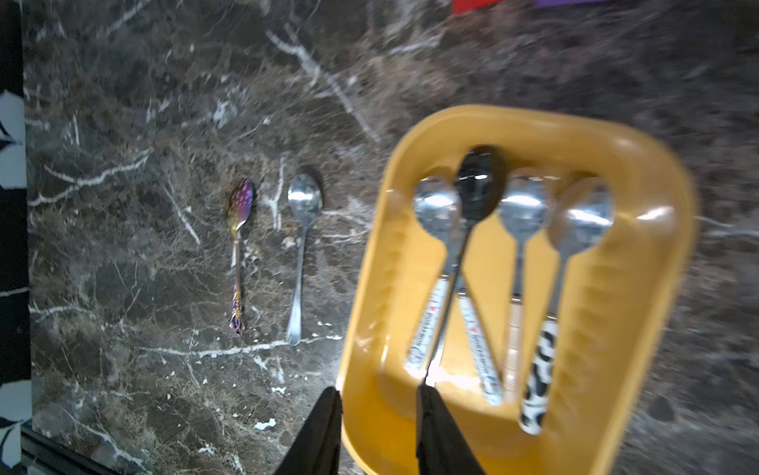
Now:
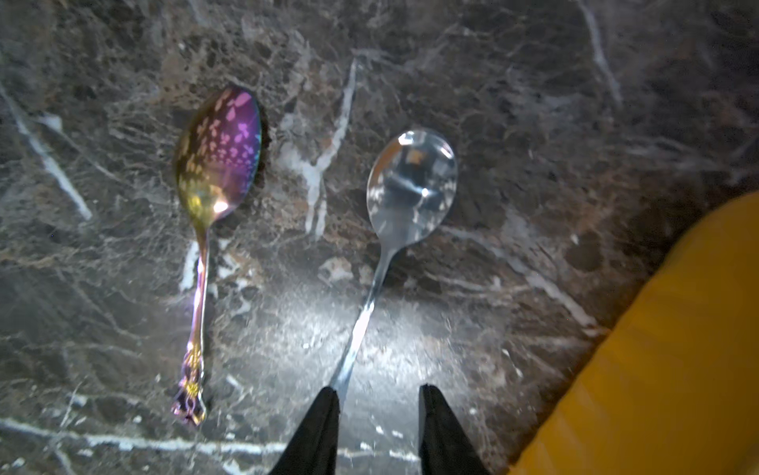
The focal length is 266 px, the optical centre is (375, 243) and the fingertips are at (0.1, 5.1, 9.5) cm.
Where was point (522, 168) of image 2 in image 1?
[350, 178]
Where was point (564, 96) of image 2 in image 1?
[357, 146]
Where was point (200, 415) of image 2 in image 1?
[242, 330]
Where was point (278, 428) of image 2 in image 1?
[275, 331]
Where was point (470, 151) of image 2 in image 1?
[328, 177]
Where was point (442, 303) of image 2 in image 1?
[332, 247]
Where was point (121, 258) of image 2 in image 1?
[210, 258]
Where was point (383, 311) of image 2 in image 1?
[309, 258]
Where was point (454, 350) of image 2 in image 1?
[343, 270]
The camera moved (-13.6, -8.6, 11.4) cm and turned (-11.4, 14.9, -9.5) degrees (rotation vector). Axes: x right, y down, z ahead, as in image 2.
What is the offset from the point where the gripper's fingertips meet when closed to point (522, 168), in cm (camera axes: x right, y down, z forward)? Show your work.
Match in image 1: (350, 178)
Lens distortion: small
Without the rotation = (350, 178) rotated by (11.4, -14.9, 9.5) degrees = (290, 102)
Shift in x = 290 − 522 = -232 px
Pixels from centre = 290 − 375 = -85 px
Depth = (focal length × move right − pixels from centre × move ahead) ÷ shift = (266 × (-13.6) − (-85) × 11.4) ÷ (-232) = (-3617.6 − (-969)) ÷ (-232) = -2648.6 ÷ (-232) = 11.4 cm
Right of the camera ≈ 6.3 cm
Down from the camera ≈ -3.0 cm
Offset = (right, down, depth) − fingertips = (6.3, -3.0, 11.4) − (0.1, 5.1, 9.5) = (6.2, -8.1, 1.9) cm
Between the fingers? no
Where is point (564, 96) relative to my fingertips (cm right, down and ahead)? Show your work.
Match in image 1: (357, 146)
Lens distortion: small
Without the rotation = (357, 146) rotated by (11.4, -14.9, 9.5) degrees = (303, 65)
Shift in x = 303 − 564 = -261 px
Pixels from centre = 303 − 375 = -72 px
Depth = (focal length × move right − pixels from centre × move ahead) ÷ shift = (266 × (-13.6) − (-72) × 11.4) ÷ (-261) = (-3617.6 − (-820.8)) ÷ (-261) = -2796.8 ÷ (-261) = 10.7 cm
Right of the camera ≈ 7.6 cm
Down from the camera ≈ -5.5 cm
Offset = (right, down, depth) − fingertips = (7.6, -5.5, 10.7) − (0.1, 5.1, 9.5) = (7.5, -10.6, 1.2) cm
Between the fingers? no
